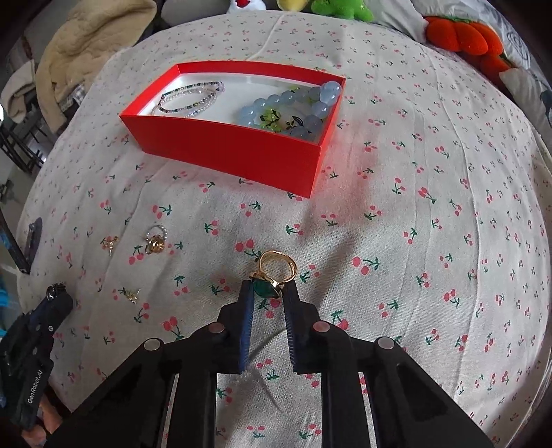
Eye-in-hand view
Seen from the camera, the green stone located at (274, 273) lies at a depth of 13.4 centimeters.
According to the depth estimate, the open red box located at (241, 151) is 13.4 centimeters from the camera.
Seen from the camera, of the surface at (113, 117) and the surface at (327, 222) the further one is the surface at (113, 117).
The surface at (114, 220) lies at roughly 16.0 centimeters from the camera.
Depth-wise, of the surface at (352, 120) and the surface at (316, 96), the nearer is the surface at (316, 96).
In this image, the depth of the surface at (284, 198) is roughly 15.5 centimeters.
